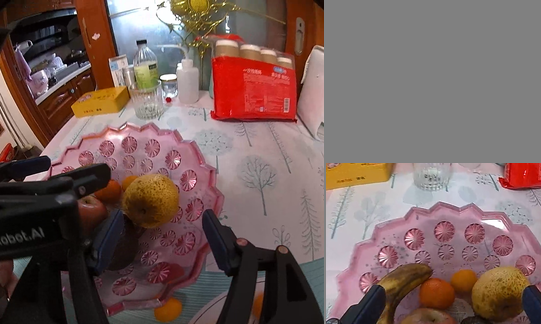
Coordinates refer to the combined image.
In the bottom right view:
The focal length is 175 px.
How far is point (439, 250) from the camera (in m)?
0.248
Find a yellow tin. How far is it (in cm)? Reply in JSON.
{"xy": [357, 167], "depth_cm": 32.5}
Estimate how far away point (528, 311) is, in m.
0.095
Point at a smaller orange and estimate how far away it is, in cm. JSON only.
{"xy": [463, 280], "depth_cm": 21.8}
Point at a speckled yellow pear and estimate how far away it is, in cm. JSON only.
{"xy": [498, 293], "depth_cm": 17.5}
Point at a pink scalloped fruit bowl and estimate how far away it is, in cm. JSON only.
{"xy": [481, 213], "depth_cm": 24.2}
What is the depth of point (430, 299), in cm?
19.4
